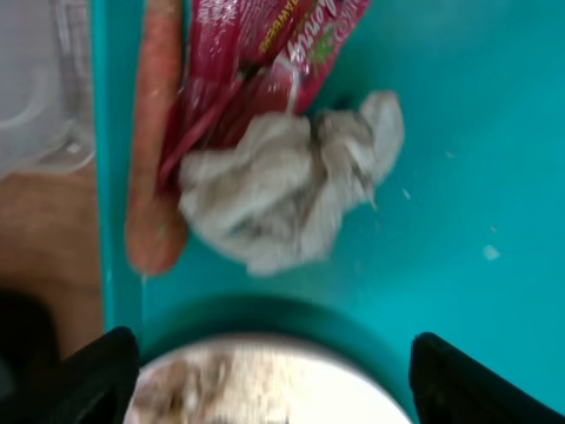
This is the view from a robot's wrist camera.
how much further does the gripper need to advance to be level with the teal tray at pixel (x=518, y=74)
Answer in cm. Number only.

8.4

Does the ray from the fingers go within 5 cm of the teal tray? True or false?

false

